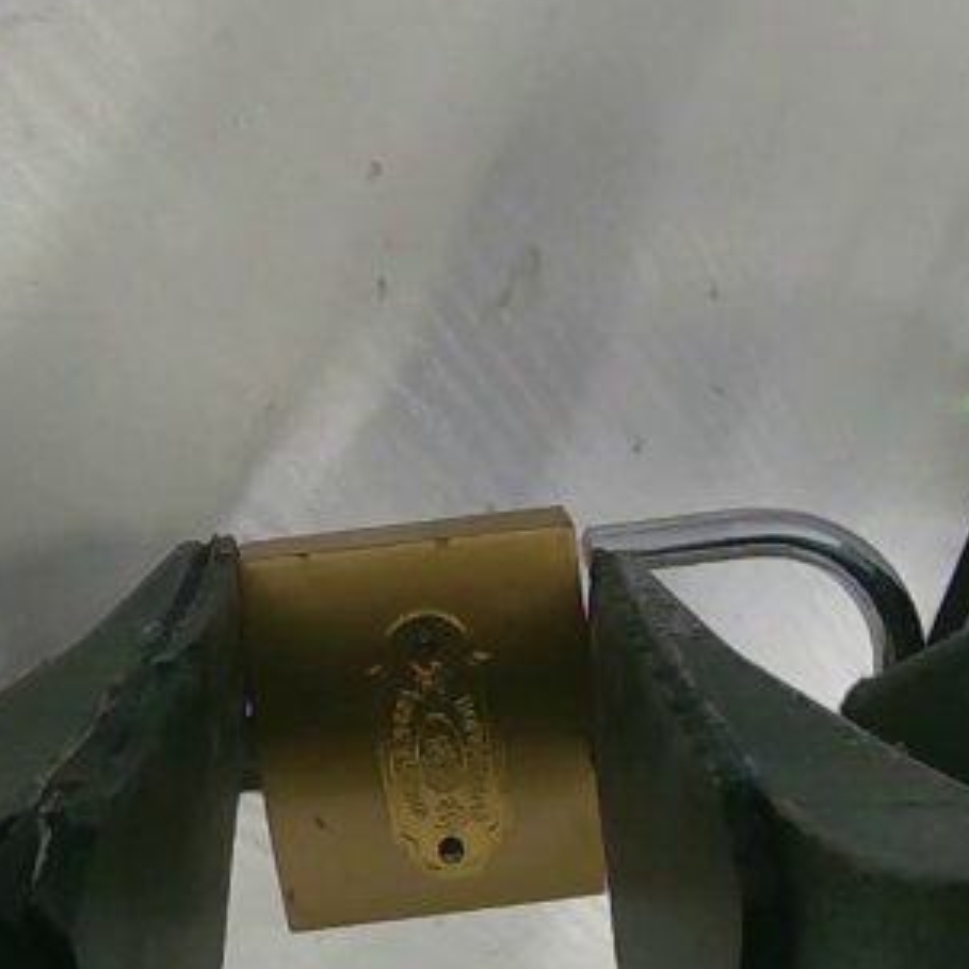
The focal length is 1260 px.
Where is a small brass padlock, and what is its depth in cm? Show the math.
Location: (417, 663)
Endpoints: (401, 528), (447, 909)
Apparent size = √((447 − 401)² + (909 − 528)²) = 384 px
Actual size ≈ 4.6 cm
Distance = focal length × actual size ÷ apparent size = 1260 × 4.6 ÷ 384 = 15.1 cm
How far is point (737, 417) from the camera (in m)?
0.267
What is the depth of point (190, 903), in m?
0.108
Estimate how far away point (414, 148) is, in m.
0.180
